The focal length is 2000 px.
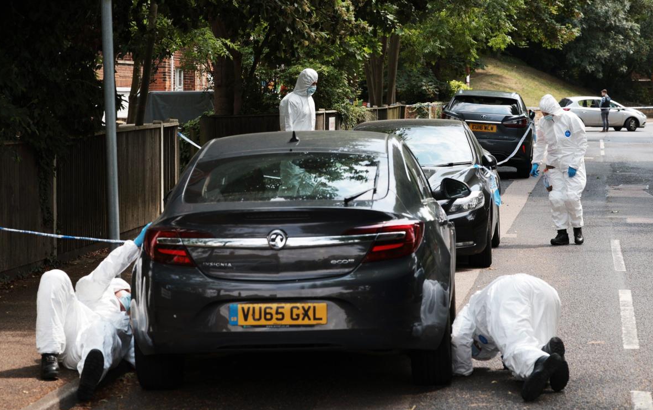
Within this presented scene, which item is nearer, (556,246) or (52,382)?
(52,382)

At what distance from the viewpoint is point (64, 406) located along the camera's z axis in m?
11.4

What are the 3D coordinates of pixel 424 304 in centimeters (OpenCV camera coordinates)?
(54, 55, 1107)

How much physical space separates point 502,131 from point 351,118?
11.6 feet

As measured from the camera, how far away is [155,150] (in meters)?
26.2

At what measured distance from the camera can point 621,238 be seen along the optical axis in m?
25.5

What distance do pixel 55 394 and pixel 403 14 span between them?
71.8 ft

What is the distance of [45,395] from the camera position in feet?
37.4

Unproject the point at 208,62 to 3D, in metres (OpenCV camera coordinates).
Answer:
(-2.27, -2.73, 38.40)

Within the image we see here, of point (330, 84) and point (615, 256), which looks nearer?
point (615, 256)

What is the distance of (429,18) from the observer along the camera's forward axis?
64.6 metres

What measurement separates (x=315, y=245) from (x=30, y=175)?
941 cm

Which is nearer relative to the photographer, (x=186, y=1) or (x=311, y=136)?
(x=311, y=136)

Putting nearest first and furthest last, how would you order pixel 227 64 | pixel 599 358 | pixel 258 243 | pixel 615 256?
pixel 258 243 < pixel 599 358 < pixel 615 256 < pixel 227 64

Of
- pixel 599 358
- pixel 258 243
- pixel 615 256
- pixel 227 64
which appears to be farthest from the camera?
pixel 227 64

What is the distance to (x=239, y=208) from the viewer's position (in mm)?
10960

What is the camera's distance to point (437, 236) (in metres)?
12.0

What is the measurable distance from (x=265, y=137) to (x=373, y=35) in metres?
20.3

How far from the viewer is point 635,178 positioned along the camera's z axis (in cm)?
4289

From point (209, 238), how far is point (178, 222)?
0.88ft

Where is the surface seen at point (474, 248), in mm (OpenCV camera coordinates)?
(1524, 448, 20629)

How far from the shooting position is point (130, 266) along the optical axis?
67.5 feet

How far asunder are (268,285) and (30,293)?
7.48 meters
